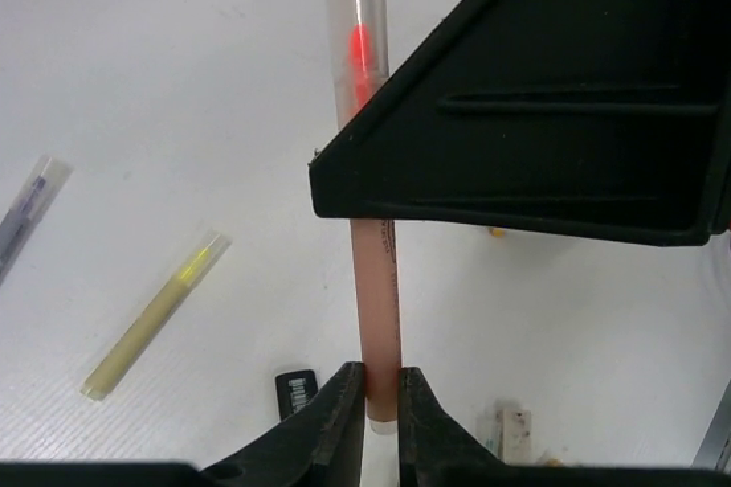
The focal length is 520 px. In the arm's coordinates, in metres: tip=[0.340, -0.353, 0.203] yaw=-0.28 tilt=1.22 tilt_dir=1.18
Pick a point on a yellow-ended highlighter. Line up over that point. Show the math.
Yellow-ended highlighter: pixel (102, 381)
Spot straight below the gripper: (379, 376)
Error right in the image ≈ -0.115 m
Error up in the image ≈ 0.024 m
Image right, in the arm's axes = (cos(yaw), sin(yaw)) = (cos(-0.28), sin(-0.28)) = (0.961, -0.276)
Image up, in the arm's axes = (-sin(yaw), cos(yaw)) = (0.276, 0.961)
Move = error right * image right + error up * image up = -0.115 * (0.961, -0.276) + 0.024 * (0.276, 0.961) = (-0.104, 0.055) m
New position = tip + move = (0.340, -0.353) + (-0.104, 0.055) = (0.236, -0.298) m
Length of the move = sqrt((-0.104)^2 + 0.055^2) = 0.118 m
Lined up already (within 0.02 m)? 0.118 >= 0.02, so no
